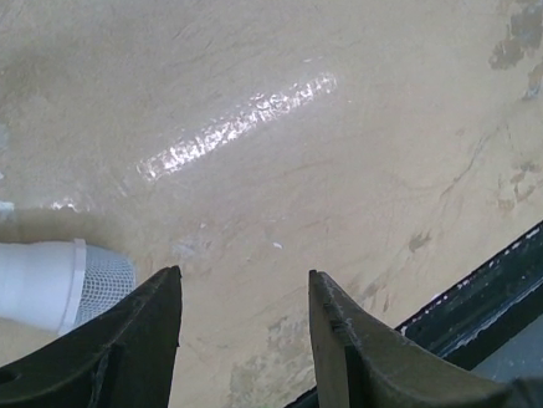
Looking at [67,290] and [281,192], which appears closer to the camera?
[67,290]

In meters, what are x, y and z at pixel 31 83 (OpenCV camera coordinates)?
(-0.117, -0.058, 0.233)

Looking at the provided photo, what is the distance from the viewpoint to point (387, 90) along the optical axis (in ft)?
1.097

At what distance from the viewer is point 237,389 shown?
364 millimetres

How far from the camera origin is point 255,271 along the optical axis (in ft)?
1.097

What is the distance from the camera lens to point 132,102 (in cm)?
25.8

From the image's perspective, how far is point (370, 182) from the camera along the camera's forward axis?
356mm

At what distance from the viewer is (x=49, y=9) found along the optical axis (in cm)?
22.6

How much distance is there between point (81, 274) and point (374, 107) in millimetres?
217

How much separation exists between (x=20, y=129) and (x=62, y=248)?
0.204 feet

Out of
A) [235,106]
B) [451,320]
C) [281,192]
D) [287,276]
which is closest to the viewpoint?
[235,106]

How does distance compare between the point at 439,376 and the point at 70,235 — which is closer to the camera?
the point at 439,376

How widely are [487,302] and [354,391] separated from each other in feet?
1.481

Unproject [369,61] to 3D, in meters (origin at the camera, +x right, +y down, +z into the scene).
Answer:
(0.065, -0.094, 0.319)

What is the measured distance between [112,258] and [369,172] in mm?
191

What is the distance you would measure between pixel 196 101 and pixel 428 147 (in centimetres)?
18.9

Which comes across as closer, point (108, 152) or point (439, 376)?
point (439, 376)

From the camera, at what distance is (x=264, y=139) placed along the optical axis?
11.92 inches

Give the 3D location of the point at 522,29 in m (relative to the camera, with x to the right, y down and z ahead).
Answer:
(0.197, -0.137, 0.375)

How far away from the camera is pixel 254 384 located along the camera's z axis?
0.370 metres

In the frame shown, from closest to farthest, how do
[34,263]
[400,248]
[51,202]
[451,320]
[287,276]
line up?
[34,263] → [51,202] → [287,276] → [400,248] → [451,320]

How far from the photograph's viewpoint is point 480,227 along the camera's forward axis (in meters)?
0.434

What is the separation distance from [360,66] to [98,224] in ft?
0.631
